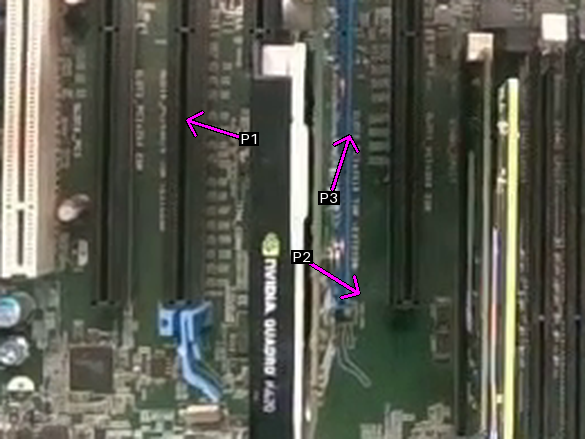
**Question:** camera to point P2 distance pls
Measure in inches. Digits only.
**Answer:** 10.1

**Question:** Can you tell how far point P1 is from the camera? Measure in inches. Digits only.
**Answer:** 9.9

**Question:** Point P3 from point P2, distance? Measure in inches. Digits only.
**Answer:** 1.8

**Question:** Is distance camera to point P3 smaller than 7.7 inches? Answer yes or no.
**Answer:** No.

